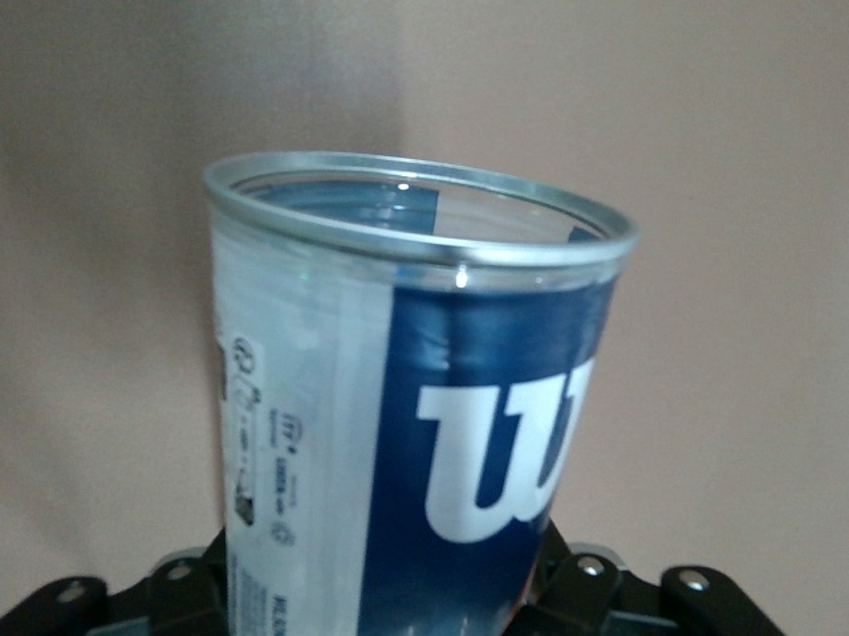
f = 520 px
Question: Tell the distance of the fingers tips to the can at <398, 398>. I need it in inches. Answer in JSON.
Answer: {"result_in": 3.7}

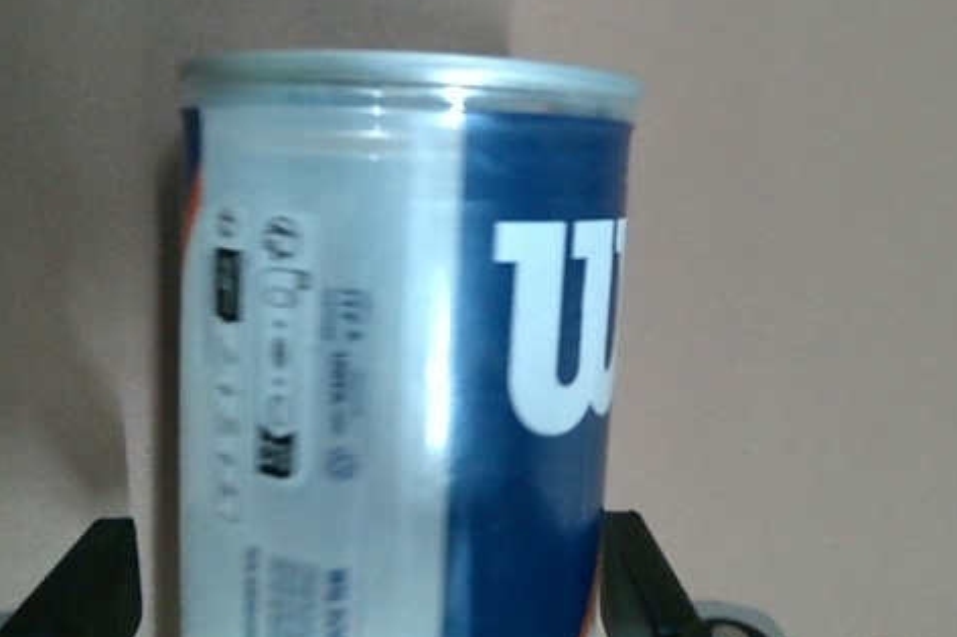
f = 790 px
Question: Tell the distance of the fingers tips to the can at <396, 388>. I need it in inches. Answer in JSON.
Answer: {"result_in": 2.5}

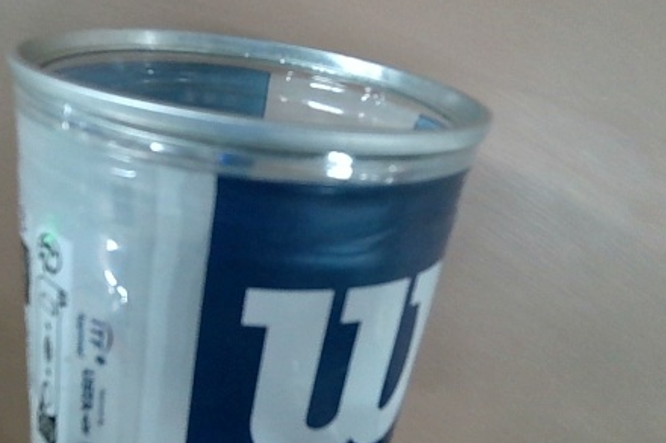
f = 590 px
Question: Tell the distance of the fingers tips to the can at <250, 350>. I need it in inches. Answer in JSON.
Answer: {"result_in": 3.3}

